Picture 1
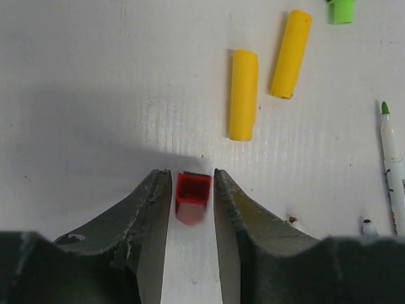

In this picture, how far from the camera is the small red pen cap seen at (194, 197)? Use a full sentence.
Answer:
The range from the camera to the small red pen cap seen at (194, 197) is 13.9 cm.
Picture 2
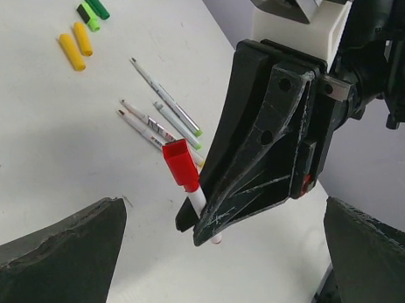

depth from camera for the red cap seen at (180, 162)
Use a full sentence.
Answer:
The red cap seen at (180, 162) has a depth from the camera of 18.0 cm.
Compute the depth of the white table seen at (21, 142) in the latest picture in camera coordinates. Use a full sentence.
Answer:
Judging by eye, the white table seen at (21, 142) in the latest picture is 29.0 cm from the camera.
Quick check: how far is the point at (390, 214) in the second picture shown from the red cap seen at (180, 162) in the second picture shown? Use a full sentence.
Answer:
Measured in 3D, the distance from the point at (390, 214) in the second picture shown to the red cap seen at (180, 162) in the second picture shown is 67.0 cm.
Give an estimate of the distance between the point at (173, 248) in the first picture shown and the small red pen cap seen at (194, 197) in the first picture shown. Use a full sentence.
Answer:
The real-world distance between the point at (173, 248) in the first picture shown and the small red pen cap seen at (194, 197) in the first picture shown is approximately 3.7 cm.
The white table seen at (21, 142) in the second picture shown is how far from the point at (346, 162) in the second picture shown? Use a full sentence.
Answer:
The point at (346, 162) in the second picture shown and the white table seen at (21, 142) in the second picture shown are 63.5 cm apart.
